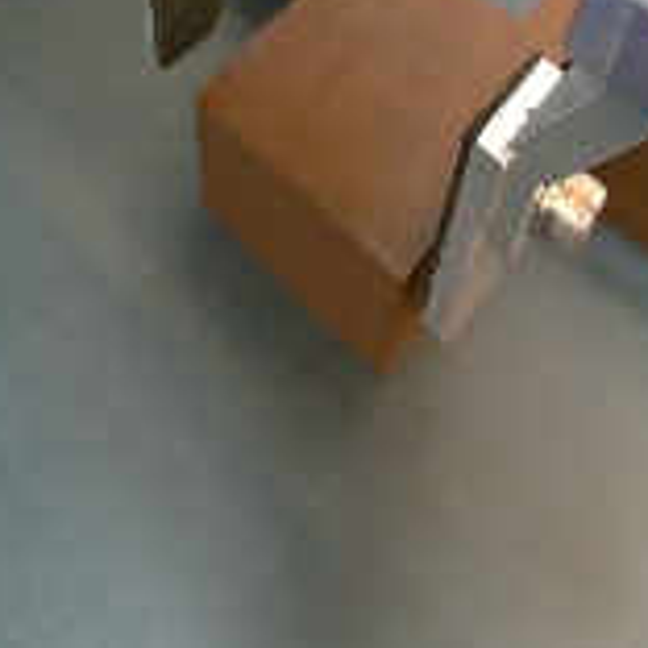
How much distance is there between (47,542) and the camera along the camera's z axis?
0.131 m

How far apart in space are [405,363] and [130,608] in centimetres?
7.3

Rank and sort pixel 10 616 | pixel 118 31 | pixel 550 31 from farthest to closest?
pixel 118 31
pixel 550 31
pixel 10 616

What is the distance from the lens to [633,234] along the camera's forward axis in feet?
0.580

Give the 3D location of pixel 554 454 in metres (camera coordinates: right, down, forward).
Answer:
(0.051, 0.021, 0.150)

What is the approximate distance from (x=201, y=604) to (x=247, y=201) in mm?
69

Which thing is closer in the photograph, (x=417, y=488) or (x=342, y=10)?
(x=417, y=488)

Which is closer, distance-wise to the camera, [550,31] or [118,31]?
[550,31]

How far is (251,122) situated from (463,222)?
52mm

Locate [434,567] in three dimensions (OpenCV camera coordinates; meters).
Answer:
(0.022, 0.037, 0.137)

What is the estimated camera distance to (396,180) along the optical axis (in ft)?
0.461

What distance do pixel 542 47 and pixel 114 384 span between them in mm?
120

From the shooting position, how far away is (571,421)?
15.4 centimetres

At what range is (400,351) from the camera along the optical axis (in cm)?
15.4

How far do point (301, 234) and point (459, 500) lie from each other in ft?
0.180

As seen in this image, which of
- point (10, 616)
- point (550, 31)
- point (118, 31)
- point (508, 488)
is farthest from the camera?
point (118, 31)

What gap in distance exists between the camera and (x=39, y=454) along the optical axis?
139 mm

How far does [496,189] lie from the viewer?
11.2 centimetres

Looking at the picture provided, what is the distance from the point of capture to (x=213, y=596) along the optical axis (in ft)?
0.427

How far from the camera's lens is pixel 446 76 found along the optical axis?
0.156 metres

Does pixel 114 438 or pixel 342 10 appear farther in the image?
pixel 342 10

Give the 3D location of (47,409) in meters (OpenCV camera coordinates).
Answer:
(-0.063, 0.015, 0.144)

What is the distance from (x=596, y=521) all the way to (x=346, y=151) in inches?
3.11
